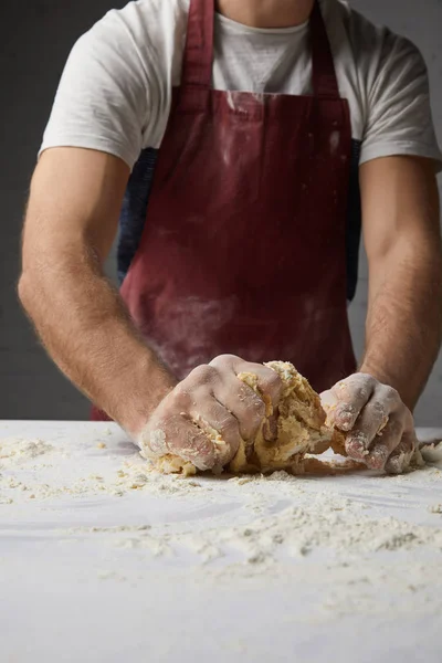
How much distance separates the camera from the ball of dough? Answer in metres. Answer in JSON.
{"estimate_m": 1.22}
